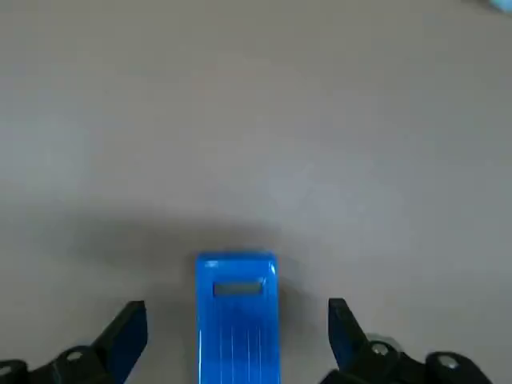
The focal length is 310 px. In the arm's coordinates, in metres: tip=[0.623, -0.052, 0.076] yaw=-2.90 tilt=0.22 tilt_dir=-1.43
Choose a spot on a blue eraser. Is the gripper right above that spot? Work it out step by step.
Blue eraser: pixel (237, 316)
Spot straight below the gripper: (242, 288)
Offset right in the image ≈ -0.003 m
Offset up in the image ≈ -0.016 m
Image right, in the arm's axes = (cos(yaw), sin(yaw)) = (cos(-2.90), sin(-2.90)) = (-0.971, -0.239)
Image up, in the arm's axes = (-sin(yaw), cos(yaw)) = (0.239, -0.971)
Move = offset right * image right + offset up * image up = -0.003 * (-0.971, -0.239) + (-0.016) * (0.239, -0.971) = (-0.001, 0.016) m
Goal = tip + move = (0.623, -0.052) + (-0.001, 0.016) = (0.622, -0.036) m
Length of the move = sqrt((-0.001)^2 + 0.016^2) = 0.016 m
Lined up (within 0.02 m)? 0.016 < 0.02, so yes
